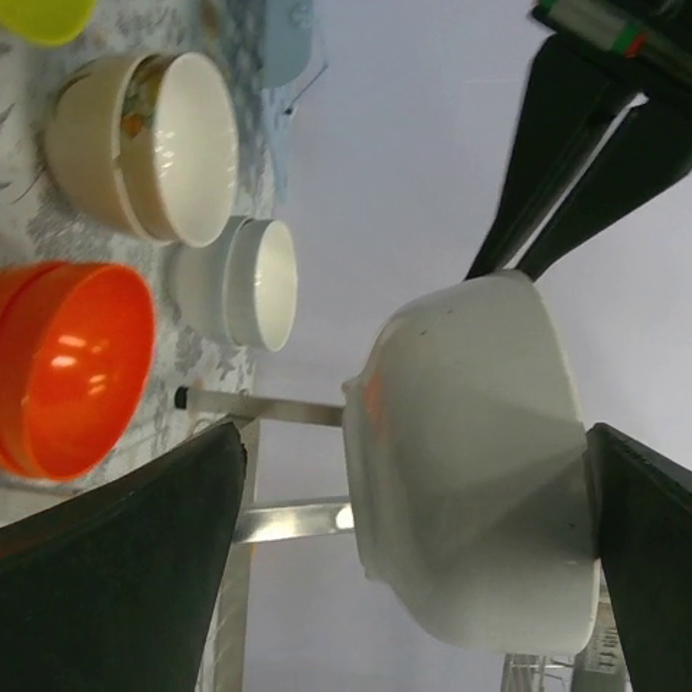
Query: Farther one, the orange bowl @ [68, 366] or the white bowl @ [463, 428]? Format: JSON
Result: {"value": "orange bowl"}
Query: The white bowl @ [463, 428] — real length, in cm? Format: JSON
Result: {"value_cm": 8.4}
